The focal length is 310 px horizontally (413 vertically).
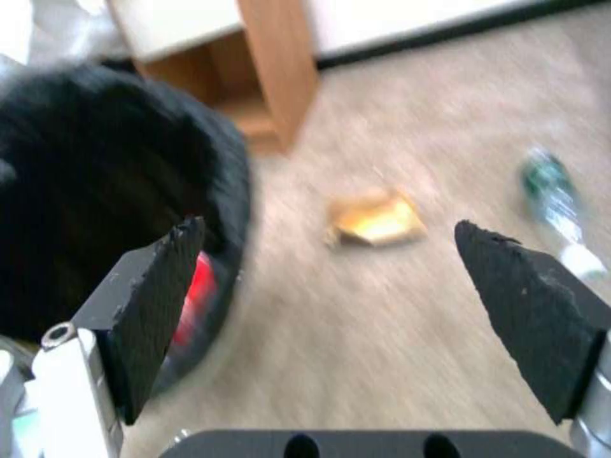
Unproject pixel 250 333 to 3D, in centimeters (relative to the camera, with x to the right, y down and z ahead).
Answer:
(-9.9, 13.7, 54.5)

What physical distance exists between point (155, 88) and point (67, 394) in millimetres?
308

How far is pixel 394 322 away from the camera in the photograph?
47.1 cm

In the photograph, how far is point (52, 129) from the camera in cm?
31.7

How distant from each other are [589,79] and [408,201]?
432 millimetres

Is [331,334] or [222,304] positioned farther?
[331,334]

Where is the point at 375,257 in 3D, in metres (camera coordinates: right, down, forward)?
(0.123, 0.038, 0.553)

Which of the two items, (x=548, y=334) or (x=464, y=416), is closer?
(x=548, y=334)

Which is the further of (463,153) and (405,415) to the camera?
(463,153)

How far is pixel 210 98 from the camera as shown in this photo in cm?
113.4

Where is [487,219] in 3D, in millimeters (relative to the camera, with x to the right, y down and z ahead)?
(306, -12, 521)

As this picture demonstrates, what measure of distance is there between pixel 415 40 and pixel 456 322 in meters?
0.78

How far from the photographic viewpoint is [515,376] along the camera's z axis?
0.38 meters

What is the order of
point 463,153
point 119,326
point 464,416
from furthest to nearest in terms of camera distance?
point 463,153 → point 464,416 → point 119,326

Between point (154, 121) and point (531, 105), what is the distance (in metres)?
0.72

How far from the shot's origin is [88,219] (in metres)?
0.36

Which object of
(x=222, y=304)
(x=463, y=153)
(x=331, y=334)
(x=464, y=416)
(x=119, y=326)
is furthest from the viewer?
(x=463, y=153)

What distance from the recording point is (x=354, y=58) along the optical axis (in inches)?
42.03

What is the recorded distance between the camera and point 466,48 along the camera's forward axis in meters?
0.86

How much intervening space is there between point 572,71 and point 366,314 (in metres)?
0.61

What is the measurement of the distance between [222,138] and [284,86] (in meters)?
0.64

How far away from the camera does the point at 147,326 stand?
0.08 meters

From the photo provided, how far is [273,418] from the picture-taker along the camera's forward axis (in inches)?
17.48
